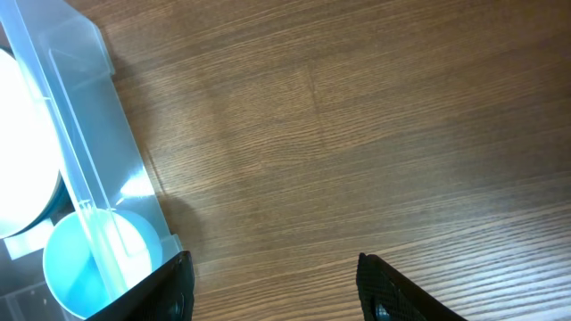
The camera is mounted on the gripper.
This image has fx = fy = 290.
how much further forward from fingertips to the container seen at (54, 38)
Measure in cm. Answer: 19.7
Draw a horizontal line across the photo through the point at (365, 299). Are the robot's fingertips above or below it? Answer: above
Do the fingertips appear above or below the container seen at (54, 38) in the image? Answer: below
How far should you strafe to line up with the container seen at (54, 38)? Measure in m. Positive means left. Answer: +0.200
